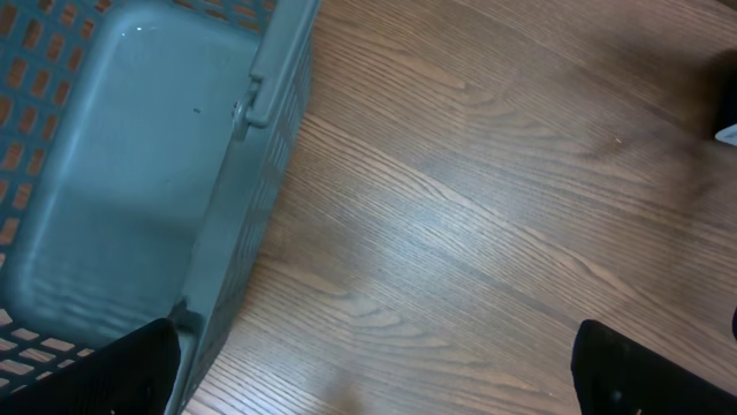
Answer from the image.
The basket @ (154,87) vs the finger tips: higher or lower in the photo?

In the photo, the basket @ (154,87) appears higher than the finger tips.

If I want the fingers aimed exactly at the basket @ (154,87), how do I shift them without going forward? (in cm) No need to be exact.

Just 24 cm left and 1 cm up.

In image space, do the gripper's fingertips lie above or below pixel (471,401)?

In the 2D image, the gripper's fingertips are above pixel (471,401).

